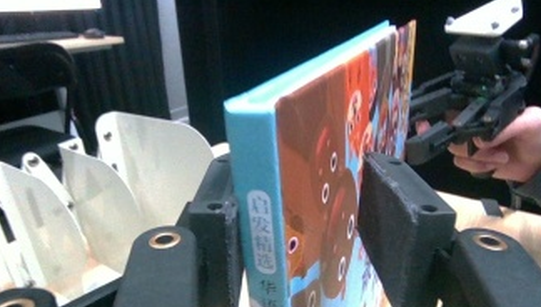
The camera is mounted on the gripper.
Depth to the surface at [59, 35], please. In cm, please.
158.6 cm
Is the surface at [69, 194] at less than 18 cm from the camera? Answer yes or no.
No
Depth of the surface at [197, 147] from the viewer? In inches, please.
13.1 in
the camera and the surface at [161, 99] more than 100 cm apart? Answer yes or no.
Yes
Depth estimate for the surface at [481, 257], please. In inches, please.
2.4 in
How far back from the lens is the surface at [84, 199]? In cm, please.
35.1 cm
